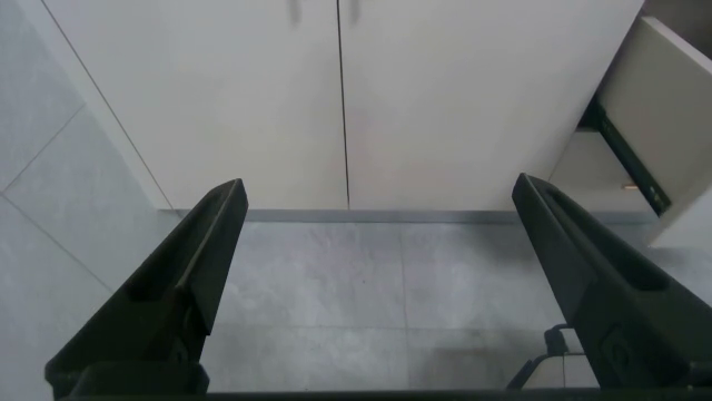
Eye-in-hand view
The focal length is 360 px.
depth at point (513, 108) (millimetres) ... 591
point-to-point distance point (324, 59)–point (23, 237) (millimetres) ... 496
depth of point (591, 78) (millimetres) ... 548
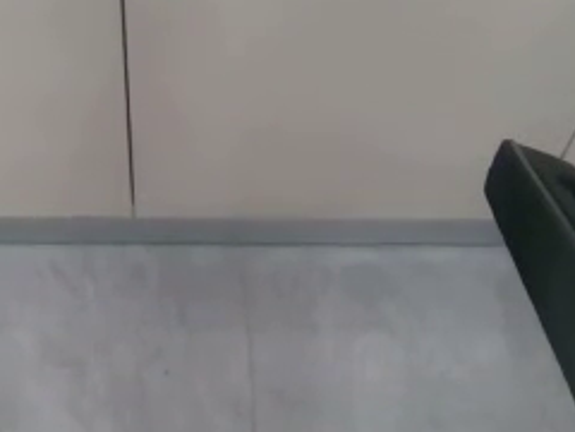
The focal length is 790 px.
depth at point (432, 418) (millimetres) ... 812
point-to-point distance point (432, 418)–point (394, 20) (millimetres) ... 406
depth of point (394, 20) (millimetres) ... 629
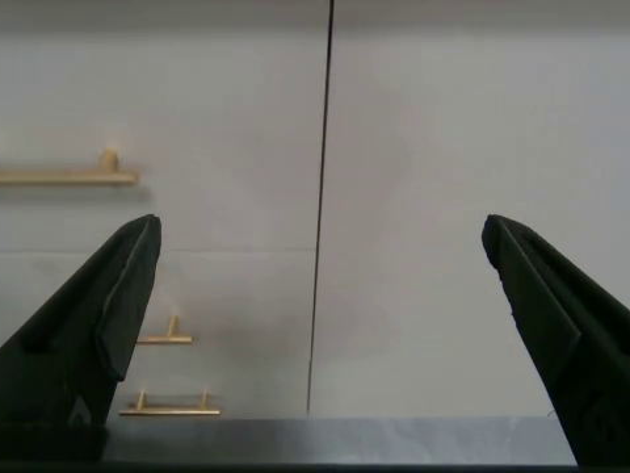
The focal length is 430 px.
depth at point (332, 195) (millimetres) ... 361
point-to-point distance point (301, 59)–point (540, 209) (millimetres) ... 258
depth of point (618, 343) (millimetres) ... 80
